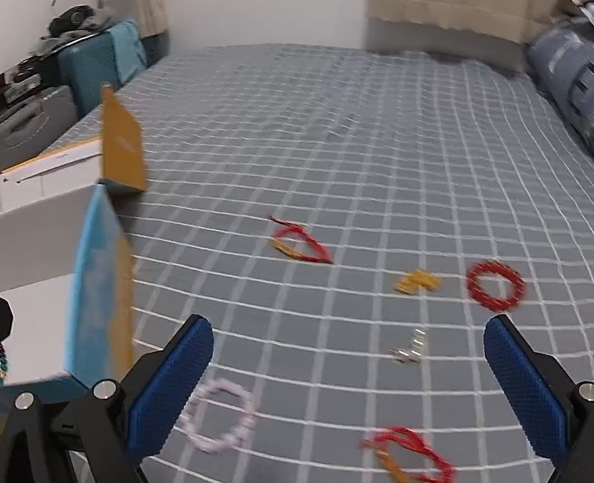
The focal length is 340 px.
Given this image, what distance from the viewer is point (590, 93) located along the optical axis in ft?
1.678

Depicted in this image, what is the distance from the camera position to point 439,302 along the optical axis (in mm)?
331

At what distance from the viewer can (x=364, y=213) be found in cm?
45.8

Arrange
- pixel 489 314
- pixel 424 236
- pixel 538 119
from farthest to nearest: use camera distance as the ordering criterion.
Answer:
pixel 538 119 > pixel 424 236 > pixel 489 314

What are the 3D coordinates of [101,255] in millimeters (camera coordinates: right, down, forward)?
(-196, 15, 294)

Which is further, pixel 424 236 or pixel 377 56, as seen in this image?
pixel 377 56

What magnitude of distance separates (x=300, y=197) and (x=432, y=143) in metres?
0.332

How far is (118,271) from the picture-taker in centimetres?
33.4

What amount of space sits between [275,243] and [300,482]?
273 millimetres

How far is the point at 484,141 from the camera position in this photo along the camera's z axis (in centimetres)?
62.8

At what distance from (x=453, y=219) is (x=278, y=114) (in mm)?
492

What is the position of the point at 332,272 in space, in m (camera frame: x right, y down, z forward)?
(0.040, 0.035, 0.376)

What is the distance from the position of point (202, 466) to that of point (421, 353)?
222 mm

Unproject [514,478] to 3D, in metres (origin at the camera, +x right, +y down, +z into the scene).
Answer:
(0.167, 0.202, 0.182)

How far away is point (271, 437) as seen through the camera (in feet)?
0.803

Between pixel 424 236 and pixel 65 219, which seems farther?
pixel 424 236

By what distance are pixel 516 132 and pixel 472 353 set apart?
645mm

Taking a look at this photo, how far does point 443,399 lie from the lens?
25.2 centimetres

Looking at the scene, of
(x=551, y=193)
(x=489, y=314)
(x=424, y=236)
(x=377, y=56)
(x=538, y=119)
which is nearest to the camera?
(x=489, y=314)

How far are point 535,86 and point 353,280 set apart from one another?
101.6 cm

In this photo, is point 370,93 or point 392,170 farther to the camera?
point 370,93

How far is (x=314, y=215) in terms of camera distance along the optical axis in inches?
18.07

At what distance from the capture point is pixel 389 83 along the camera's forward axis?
85.6 cm
